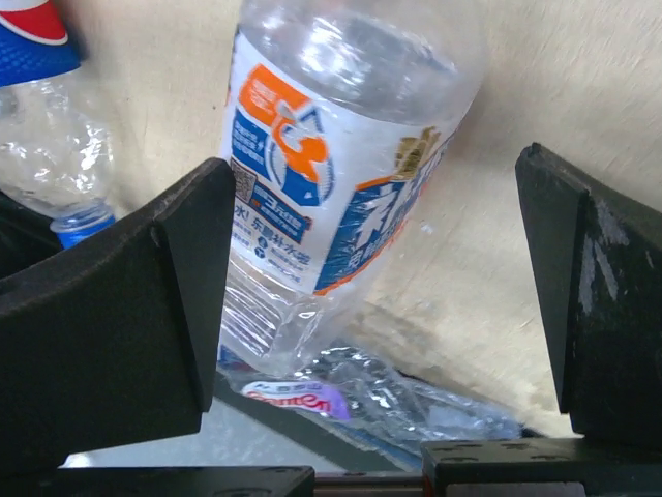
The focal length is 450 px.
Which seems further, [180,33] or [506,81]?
[180,33]

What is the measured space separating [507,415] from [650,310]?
6.42 inches

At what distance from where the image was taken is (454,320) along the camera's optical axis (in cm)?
20.3

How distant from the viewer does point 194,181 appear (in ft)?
0.36

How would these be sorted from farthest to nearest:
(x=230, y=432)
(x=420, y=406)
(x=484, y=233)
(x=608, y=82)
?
(x=230, y=432) → (x=420, y=406) → (x=484, y=233) → (x=608, y=82)

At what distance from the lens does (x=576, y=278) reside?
8.7 cm

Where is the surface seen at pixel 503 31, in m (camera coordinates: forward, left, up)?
(0.156, -0.062, 0.078)

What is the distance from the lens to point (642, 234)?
6.5cm

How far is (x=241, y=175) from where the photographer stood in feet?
0.42

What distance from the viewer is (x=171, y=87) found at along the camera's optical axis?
0.778ft

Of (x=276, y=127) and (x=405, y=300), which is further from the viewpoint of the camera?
(x=405, y=300)

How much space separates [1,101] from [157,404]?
0.753 feet

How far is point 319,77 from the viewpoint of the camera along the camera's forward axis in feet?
0.34

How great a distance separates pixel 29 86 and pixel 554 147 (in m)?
0.25

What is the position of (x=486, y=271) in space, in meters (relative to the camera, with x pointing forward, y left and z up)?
(0.188, -0.067, -0.010)

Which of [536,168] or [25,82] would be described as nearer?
[536,168]

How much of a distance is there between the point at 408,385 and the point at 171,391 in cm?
15.7

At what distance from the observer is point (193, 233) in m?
0.10

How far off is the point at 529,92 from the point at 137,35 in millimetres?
193

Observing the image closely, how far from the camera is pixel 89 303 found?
7.1 cm

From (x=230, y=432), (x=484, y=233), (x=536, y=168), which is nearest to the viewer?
(x=536, y=168)

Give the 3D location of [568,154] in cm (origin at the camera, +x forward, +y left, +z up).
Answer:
(15.8, -8.7, 3.4)

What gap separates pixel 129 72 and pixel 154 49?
0.076ft
